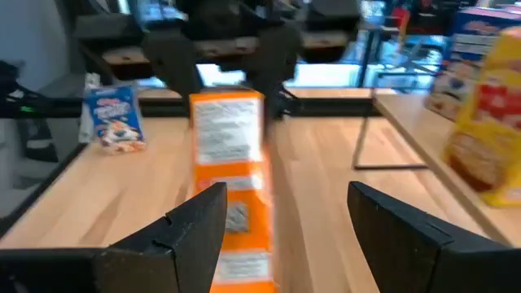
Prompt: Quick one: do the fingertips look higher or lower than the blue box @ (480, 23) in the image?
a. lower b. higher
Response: a

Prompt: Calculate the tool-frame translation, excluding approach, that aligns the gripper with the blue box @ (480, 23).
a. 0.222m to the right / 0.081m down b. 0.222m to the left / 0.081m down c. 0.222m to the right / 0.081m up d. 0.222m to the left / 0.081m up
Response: c

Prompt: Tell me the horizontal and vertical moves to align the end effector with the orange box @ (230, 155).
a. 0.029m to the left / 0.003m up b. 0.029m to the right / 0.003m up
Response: a

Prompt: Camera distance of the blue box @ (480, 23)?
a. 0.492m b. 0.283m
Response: b

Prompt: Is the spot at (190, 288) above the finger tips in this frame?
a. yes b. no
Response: b

